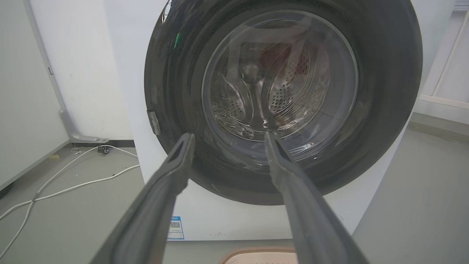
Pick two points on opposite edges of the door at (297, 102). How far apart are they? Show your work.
True size ≈ 48.0 cm
Edge pixels: (146, 102), (414, 102)
Apparent size = 414 − 146 = 268 px
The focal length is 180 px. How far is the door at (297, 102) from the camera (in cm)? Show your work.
Depth = focal length × true size ÷ apparent size = 180 × 48.0 ÷ 268 = 32.2 cm
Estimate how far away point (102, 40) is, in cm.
81.4
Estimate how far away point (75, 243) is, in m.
0.557
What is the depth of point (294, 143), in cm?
43.9
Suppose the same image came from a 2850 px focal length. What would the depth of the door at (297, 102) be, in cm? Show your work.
Depth = focal length × true size ÷ apparent size = 2850 × 48.0 ÷ 268 = 510.4 cm
